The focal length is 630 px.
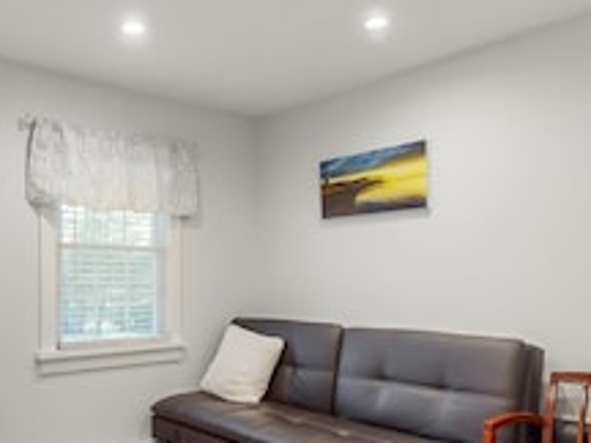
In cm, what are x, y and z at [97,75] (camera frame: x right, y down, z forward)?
(-121, -86, 372)

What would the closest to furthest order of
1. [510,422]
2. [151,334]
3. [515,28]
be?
[510,422] < [515,28] < [151,334]

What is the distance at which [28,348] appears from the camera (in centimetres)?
336

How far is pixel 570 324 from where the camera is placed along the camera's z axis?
3.13 m

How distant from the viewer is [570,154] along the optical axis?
3.19m

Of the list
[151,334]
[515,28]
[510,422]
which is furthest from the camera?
[151,334]

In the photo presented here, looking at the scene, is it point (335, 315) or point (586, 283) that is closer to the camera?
point (586, 283)

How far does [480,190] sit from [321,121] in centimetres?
127

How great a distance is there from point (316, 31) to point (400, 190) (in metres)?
1.09

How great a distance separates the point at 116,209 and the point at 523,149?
2309mm

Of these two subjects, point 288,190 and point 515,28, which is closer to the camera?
point 515,28

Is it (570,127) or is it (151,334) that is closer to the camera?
(570,127)

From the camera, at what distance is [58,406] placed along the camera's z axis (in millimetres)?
3456

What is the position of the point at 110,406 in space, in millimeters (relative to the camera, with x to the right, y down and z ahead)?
(-1165, 1151, 3707)

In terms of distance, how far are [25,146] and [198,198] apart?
1228 millimetres

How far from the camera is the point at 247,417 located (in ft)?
11.3

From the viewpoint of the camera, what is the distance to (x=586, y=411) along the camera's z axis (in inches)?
114

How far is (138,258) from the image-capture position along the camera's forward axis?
404 centimetres

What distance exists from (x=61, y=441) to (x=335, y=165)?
2.42 m

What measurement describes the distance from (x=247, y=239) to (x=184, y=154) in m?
0.82

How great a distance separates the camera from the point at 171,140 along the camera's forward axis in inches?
164

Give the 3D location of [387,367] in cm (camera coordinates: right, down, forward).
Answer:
(48, 82, 352)

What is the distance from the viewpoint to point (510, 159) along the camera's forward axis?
134 inches
